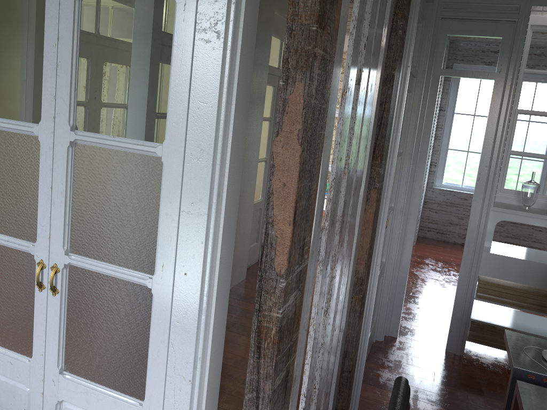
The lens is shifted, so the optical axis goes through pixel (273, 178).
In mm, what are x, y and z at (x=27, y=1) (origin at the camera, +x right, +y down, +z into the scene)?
(-834, -602, 1605)

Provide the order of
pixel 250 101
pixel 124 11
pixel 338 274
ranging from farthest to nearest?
pixel 250 101
pixel 338 274
pixel 124 11

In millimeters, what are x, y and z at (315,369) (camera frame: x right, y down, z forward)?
(158, 709, 1759)

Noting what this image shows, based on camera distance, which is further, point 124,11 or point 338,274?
point 338,274

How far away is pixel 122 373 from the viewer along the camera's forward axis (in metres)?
1.63

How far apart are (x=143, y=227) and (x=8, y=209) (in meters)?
0.60

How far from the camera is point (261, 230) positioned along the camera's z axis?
537 centimetres

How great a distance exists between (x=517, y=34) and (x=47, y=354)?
3.45 metres

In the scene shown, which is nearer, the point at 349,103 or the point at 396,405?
the point at 396,405

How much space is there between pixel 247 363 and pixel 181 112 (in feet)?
7.75

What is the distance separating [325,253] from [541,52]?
9.95 ft

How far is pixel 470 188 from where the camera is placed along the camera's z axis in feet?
23.8

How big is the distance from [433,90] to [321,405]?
2492 millimetres

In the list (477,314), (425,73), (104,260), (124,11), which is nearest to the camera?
(124,11)

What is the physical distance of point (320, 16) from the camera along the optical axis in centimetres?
98

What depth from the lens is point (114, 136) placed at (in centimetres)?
153

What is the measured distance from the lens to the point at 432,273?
18.7ft

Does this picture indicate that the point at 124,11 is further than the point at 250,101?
No

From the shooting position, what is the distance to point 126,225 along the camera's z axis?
5.09ft

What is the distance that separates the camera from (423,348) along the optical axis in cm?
377

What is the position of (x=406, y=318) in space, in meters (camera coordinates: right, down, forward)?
(1.20, 1.27, 4.29)

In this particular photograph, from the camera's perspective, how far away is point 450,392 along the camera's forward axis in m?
3.19

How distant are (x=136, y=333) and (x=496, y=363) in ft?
10.4
